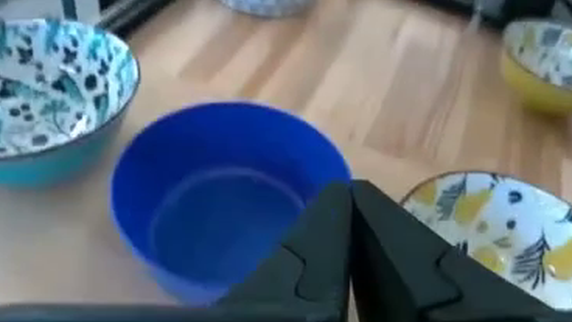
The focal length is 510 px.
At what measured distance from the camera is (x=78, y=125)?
0.320 metres

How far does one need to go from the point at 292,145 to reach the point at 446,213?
9.1 centimetres

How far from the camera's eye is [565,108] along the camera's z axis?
0.441 metres

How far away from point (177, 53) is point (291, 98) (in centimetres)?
11.5

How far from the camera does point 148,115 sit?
0.353 meters

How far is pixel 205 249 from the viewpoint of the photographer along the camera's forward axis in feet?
0.931

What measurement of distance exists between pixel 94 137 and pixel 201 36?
0.254m

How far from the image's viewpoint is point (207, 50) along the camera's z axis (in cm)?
47.3

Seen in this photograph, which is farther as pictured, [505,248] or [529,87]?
[529,87]

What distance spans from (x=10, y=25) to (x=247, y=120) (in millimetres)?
156

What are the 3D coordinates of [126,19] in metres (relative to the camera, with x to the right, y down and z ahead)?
(-0.149, -0.133, 0.470)

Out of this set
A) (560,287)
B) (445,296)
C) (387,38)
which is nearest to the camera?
(445,296)

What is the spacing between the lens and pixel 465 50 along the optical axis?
0.545 meters

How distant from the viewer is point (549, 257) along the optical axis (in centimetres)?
24.9

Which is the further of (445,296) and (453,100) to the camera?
(453,100)

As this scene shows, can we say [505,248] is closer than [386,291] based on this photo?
No

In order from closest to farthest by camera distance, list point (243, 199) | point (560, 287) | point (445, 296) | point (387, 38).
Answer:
point (445, 296), point (560, 287), point (243, 199), point (387, 38)

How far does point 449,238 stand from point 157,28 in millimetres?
351

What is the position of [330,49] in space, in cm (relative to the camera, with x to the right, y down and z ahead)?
(4.6, -11.5, 50.6)

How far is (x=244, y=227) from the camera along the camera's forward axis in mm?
292

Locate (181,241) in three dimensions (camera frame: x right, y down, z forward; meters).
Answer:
(-0.057, 0.044, 0.284)

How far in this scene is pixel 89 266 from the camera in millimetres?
265

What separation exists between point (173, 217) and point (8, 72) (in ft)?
0.461
